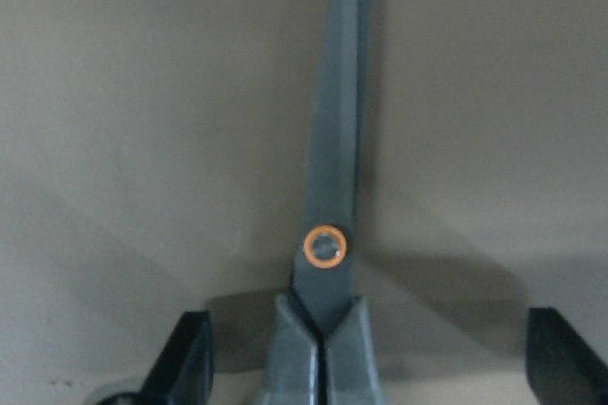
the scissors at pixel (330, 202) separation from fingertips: 0.05 m
